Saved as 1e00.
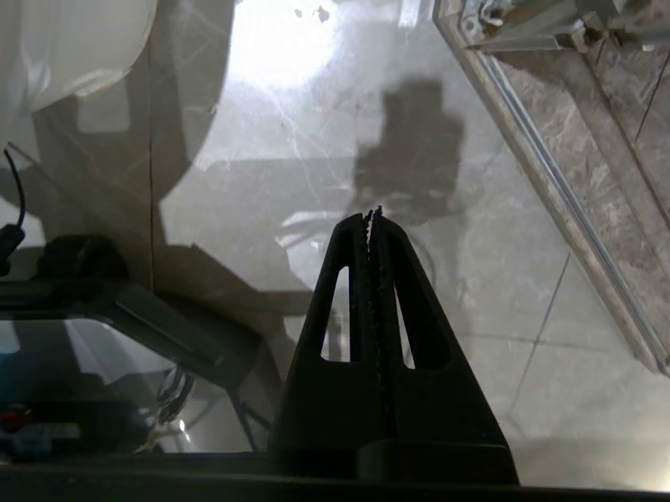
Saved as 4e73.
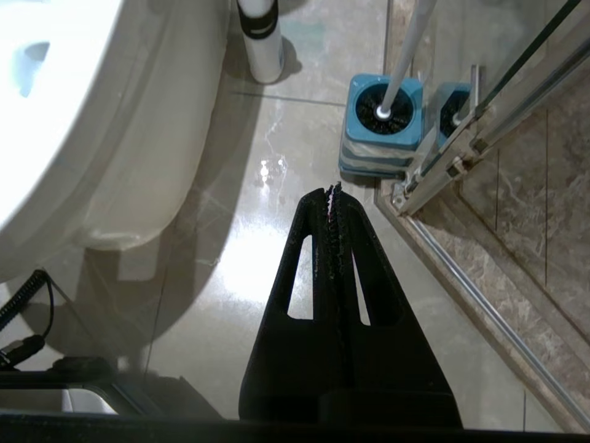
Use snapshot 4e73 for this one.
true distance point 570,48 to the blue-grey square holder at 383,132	29.9 cm
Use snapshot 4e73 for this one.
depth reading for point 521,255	60.6 cm
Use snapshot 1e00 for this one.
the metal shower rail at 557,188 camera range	54.7 cm
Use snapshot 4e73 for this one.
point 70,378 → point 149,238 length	28.3 cm
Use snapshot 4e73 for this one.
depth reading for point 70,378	40.4 cm
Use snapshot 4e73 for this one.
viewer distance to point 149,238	65.1 cm
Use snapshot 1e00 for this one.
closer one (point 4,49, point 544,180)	point 4,49
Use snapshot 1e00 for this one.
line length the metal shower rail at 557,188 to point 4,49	54.9 cm
